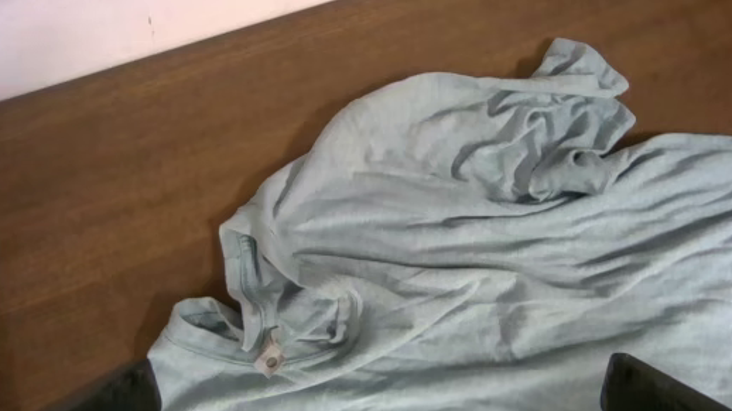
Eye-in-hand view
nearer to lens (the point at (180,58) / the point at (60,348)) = point at (60,348)
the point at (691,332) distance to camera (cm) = 32.7
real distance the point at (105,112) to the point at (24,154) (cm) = 6.1
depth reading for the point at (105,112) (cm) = 34.3
